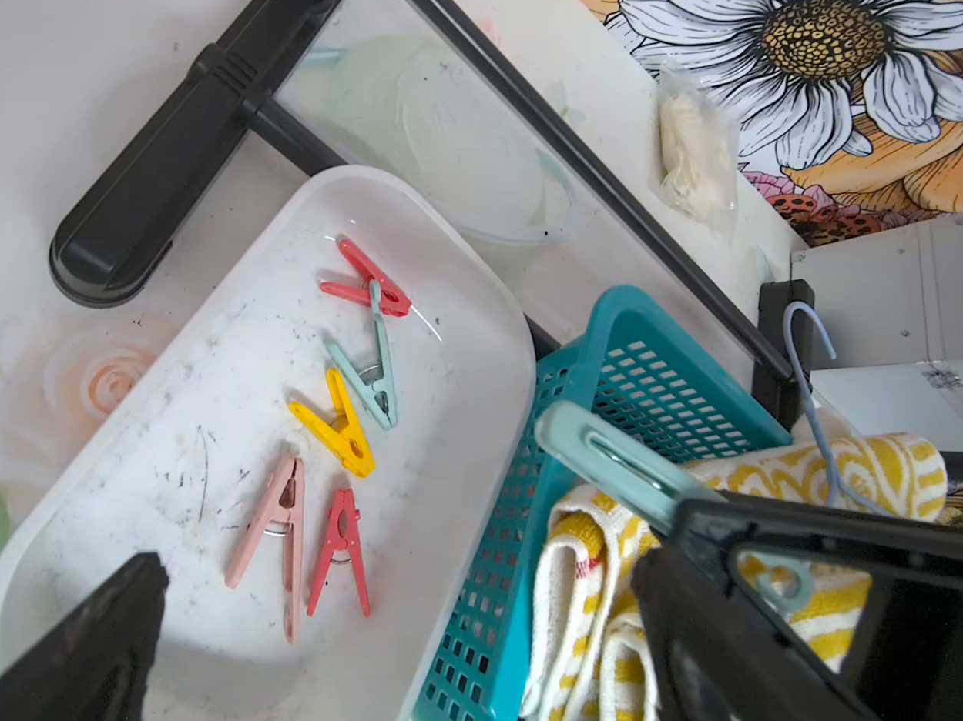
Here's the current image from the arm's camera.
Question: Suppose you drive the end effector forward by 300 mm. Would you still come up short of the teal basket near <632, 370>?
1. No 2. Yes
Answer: 1

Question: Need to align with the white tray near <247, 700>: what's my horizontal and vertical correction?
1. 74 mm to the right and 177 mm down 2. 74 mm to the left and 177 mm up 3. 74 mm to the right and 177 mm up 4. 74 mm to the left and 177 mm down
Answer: 4

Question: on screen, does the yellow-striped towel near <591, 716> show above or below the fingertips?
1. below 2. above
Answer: 1

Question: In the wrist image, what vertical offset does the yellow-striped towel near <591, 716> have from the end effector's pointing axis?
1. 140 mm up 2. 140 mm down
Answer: 2

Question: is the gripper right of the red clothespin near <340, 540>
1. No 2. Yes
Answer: 2

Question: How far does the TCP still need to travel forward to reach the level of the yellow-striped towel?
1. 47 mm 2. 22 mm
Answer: 1

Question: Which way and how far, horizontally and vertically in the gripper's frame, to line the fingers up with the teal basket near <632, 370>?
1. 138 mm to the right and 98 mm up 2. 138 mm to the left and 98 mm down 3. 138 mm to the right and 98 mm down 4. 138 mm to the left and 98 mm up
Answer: 3

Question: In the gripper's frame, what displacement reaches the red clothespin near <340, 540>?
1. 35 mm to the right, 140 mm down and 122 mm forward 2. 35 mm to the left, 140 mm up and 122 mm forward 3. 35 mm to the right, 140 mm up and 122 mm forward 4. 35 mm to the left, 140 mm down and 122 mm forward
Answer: 4

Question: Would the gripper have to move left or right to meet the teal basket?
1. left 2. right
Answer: 2

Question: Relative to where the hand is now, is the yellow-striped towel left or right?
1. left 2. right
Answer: 2

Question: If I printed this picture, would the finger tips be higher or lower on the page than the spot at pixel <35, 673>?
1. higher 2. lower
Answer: 1

